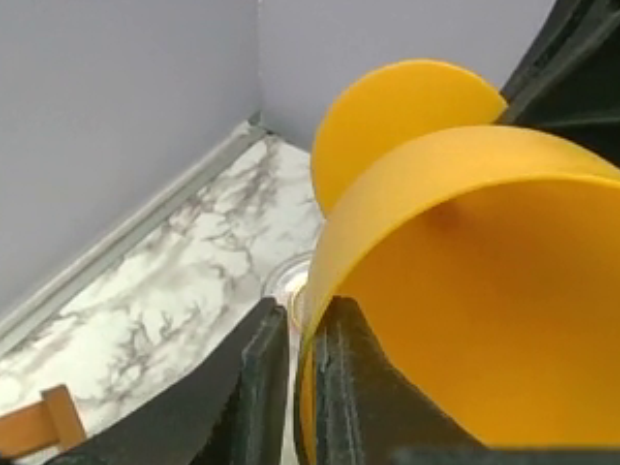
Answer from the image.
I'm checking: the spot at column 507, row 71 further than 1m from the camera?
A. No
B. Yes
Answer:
A
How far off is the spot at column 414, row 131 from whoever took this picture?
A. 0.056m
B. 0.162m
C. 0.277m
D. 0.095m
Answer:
C
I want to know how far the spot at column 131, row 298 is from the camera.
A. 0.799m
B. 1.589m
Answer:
A
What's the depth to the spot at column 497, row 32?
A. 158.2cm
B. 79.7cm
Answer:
B
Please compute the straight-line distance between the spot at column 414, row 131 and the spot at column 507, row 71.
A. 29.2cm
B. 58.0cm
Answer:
B
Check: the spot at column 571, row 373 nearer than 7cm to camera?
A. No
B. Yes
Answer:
A
